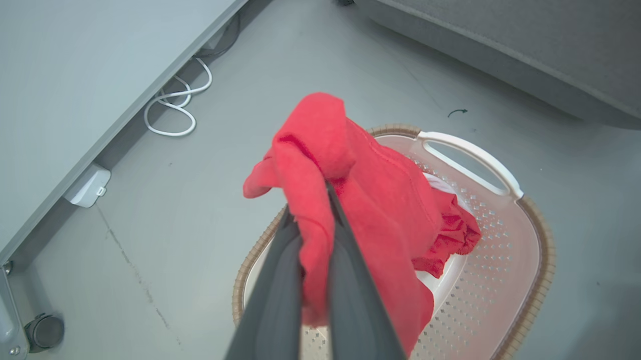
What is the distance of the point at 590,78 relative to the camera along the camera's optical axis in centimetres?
26.9

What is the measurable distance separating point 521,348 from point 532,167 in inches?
10.39

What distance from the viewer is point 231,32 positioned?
0.611 metres

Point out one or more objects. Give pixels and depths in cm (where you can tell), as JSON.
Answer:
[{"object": "cream perforated basket", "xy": [501, 250], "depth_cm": 27.2}, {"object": "soft red garment", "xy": [370, 190]}]

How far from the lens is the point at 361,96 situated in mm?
486

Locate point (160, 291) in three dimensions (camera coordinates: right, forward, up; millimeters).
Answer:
(-290, 435, -216)

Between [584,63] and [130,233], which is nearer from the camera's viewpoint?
[584,63]

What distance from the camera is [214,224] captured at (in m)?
0.458

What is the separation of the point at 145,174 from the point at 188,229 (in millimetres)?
180

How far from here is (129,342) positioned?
0.415m

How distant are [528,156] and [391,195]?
15.77 inches

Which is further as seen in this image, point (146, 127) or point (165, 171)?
point (146, 127)

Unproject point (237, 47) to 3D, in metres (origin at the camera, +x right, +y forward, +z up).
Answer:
(-0.206, 0.602, 0.314)

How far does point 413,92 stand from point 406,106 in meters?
0.035

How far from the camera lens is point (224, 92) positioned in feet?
1.836

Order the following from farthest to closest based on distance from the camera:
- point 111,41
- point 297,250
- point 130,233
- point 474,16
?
point 130,233
point 111,41
point 474,16
point 297,250

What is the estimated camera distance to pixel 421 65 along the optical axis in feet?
1.583

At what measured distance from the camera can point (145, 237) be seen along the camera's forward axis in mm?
477
